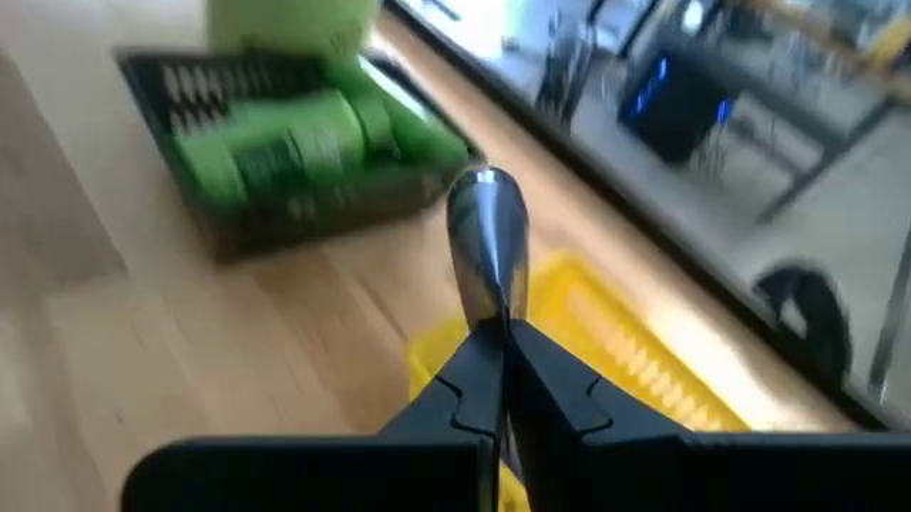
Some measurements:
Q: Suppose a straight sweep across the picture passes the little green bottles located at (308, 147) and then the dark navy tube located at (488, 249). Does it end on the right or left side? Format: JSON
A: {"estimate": "right"}
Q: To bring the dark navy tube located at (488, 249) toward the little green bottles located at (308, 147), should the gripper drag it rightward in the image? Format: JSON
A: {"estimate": "no"}
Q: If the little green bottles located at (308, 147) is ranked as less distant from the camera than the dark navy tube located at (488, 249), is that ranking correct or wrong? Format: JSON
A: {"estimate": "wrong"}
